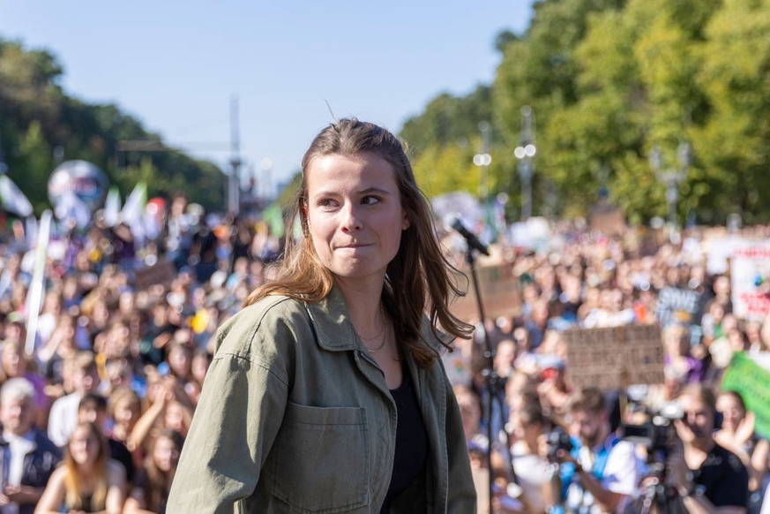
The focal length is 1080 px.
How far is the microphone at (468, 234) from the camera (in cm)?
480.5
